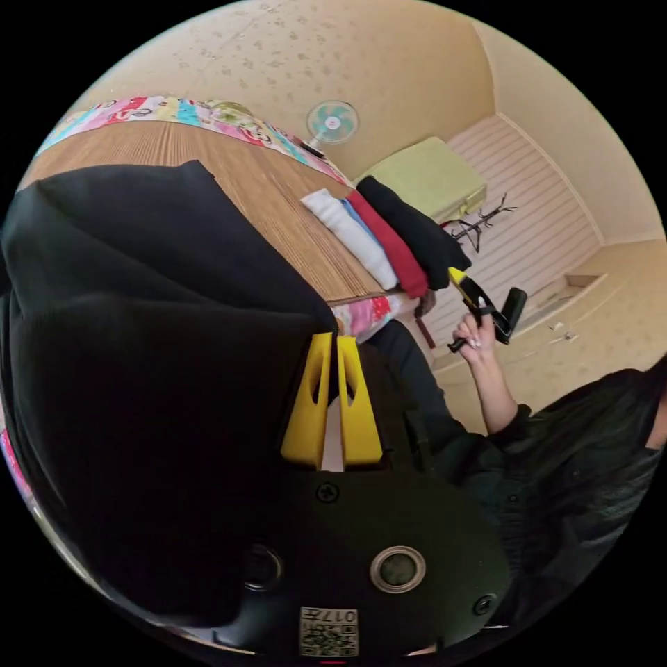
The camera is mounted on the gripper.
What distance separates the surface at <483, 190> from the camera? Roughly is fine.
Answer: Roughly 1516 millimetres.
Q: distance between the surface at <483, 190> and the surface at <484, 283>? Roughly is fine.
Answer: Roughly 1230 millimetres.
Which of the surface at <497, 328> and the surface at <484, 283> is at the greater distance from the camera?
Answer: The surface at <484, 283>.
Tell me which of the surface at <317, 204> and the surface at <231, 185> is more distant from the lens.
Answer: The surface at <317, 204>.
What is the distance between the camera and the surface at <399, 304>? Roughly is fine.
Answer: Roughly 676 millimetres.
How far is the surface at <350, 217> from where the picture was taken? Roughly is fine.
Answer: Roughly 552 millimetres.
